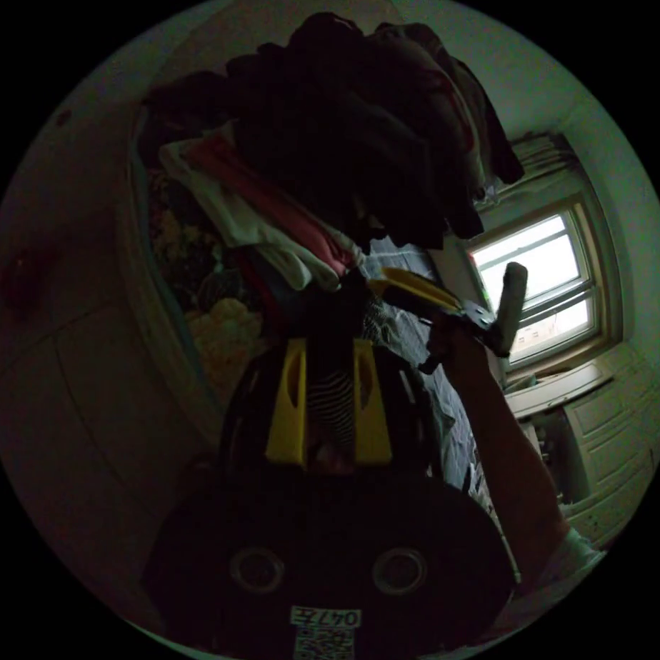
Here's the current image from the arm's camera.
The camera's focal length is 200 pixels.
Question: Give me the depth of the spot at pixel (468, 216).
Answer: 0.287 m.

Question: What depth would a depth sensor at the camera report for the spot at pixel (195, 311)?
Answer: 0.231 m.

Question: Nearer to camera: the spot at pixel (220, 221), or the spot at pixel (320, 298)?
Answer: The spot at pixel (220, 221).

